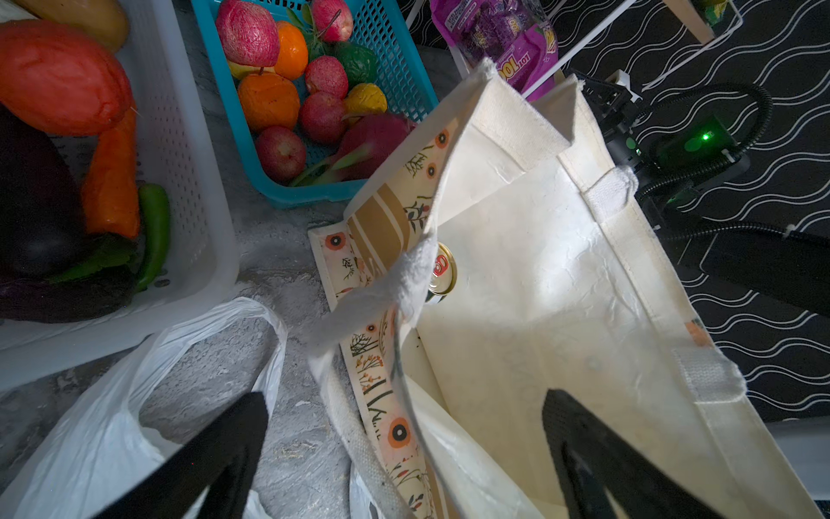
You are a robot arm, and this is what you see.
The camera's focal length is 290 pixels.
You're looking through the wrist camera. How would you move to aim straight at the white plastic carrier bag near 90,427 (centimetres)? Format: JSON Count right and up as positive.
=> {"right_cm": -17.0, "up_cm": -6.6}
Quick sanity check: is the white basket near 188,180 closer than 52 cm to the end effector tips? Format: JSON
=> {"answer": true}
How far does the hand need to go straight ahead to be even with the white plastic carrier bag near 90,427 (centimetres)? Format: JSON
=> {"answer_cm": 3.9}
